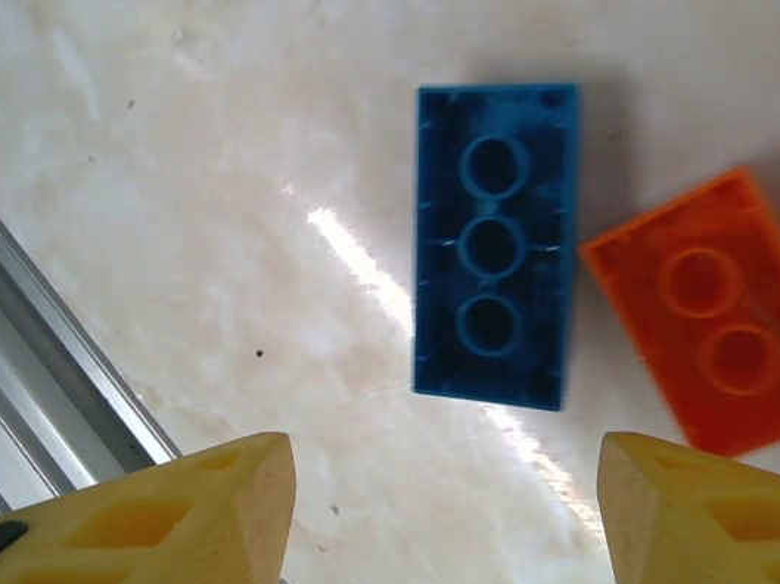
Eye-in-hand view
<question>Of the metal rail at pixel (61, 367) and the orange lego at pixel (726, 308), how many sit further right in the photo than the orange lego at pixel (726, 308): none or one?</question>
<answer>None.</answer>
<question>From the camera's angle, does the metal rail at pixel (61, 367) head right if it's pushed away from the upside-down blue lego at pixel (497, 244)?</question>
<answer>No.</answer>
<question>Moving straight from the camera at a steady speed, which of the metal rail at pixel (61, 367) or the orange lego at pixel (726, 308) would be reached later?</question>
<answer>The metal rail.</answer>
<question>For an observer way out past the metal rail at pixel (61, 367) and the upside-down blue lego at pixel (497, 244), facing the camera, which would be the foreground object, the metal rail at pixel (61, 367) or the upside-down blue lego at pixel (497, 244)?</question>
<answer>The metal rail.</answer>
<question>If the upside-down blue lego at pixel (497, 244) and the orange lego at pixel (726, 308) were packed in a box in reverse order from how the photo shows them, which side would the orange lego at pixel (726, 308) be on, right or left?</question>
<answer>Left.</answer>
